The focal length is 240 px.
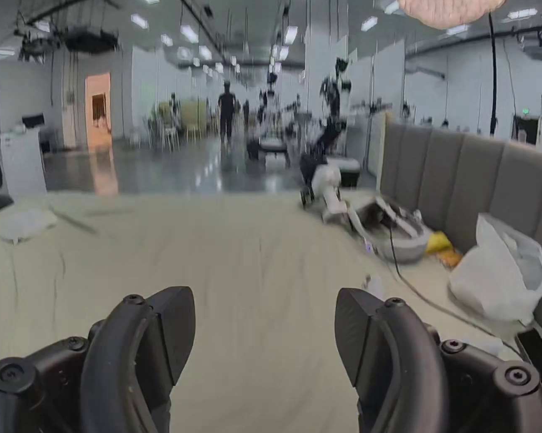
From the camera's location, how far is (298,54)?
6.026 metres

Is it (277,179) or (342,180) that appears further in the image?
(277,179)

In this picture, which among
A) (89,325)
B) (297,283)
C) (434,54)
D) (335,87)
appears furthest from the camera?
(434,54)

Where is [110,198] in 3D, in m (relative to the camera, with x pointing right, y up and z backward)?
(-0.740, 0.063, -0.934)

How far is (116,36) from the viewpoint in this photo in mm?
4511

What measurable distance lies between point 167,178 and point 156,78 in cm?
494.1

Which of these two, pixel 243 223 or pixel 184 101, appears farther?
pixel 184 101

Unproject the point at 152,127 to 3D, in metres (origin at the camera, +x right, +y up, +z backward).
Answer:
(-3.229, 2.324, -5.580)

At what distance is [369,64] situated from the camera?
2.801 meters

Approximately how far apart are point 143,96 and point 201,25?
2.819 meters

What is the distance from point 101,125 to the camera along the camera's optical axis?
5546mm

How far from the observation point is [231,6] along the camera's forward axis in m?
5.041

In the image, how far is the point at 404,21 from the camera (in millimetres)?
4915

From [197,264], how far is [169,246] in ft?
0.405

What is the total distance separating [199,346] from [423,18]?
1.540m

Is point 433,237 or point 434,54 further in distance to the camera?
point 434,54

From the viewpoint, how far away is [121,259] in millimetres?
542

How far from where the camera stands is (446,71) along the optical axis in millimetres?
5339

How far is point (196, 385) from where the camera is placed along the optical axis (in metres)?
0.288

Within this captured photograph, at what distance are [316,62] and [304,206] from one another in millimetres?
5443

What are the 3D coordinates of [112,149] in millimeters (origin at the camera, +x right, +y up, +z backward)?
(-4128, 1623, -5097)

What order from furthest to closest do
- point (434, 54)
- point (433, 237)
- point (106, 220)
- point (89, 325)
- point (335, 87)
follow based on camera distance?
point (434, 54) > point (335, 87) > point (106, 220) > point (433, 237) > point (89, 325)

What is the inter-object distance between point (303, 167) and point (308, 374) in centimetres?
248.9
